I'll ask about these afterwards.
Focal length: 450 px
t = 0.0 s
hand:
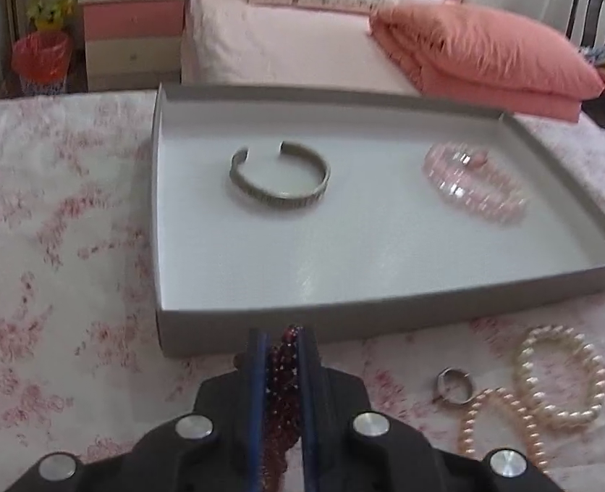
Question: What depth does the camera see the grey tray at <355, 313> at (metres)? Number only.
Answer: 0.196

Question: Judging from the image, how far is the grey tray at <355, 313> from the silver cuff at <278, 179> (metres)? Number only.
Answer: 0.131

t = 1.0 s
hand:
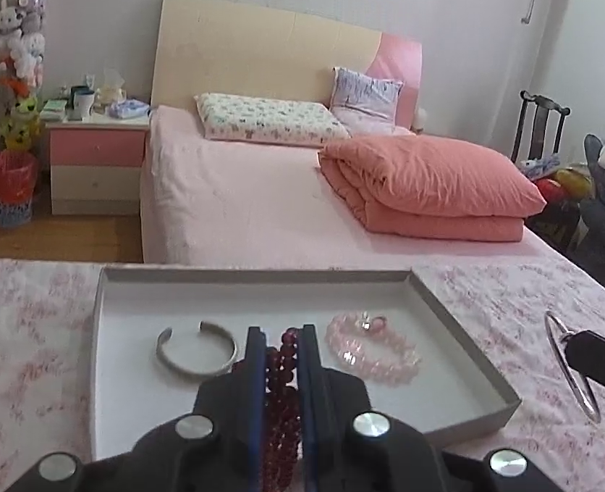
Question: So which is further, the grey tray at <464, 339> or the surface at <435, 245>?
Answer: surface at <435, 245>

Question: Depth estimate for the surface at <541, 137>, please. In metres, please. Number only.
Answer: 2.468

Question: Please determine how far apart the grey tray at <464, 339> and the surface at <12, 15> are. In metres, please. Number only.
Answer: 2.039

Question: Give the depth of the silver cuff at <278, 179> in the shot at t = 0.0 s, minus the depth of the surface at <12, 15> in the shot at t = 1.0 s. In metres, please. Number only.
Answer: -1.127

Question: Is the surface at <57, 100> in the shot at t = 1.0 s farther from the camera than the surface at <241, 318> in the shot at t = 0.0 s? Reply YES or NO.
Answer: YES

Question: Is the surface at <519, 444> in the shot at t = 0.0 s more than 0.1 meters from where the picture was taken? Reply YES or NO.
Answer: YES

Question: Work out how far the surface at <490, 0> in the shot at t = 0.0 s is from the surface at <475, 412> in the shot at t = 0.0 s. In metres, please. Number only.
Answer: 2.860

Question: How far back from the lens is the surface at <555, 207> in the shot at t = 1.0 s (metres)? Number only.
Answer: 2.214

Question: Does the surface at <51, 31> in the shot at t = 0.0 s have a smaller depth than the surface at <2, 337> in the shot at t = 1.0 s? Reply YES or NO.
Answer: NO

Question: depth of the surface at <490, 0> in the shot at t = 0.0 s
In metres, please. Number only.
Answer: 2.294

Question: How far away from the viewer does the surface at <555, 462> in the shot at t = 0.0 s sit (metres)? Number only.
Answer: 0.181

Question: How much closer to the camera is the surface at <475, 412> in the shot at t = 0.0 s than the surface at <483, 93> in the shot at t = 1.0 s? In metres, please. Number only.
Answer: 2.578

